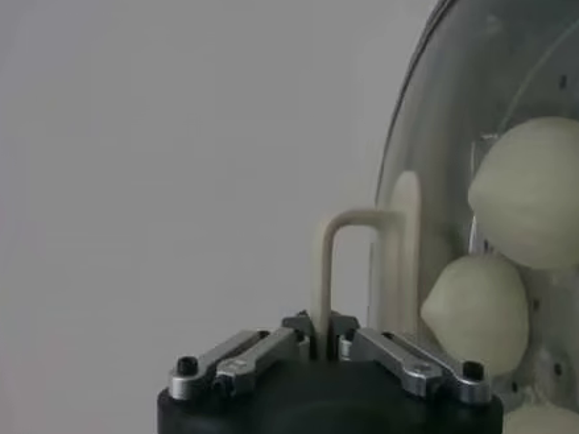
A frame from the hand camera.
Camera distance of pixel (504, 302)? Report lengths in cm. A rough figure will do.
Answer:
25
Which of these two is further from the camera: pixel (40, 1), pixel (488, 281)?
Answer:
pixel (40, 1)
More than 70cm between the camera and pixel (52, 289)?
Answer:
no
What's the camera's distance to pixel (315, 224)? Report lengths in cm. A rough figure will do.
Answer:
53
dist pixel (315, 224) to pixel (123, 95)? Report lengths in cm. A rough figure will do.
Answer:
28
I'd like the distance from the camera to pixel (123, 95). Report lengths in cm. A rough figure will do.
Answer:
53
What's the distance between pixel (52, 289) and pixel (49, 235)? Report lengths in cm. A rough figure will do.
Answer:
7
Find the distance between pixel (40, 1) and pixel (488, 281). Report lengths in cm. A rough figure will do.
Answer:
58
